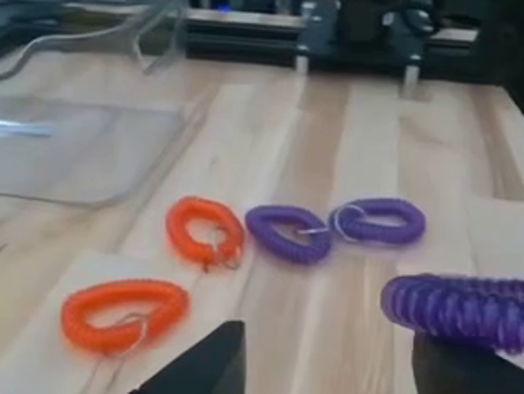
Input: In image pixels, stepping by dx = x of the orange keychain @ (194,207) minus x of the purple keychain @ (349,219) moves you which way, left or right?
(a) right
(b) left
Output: (b) left
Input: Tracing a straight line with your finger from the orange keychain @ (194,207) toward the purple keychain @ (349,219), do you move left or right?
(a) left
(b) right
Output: (b) right
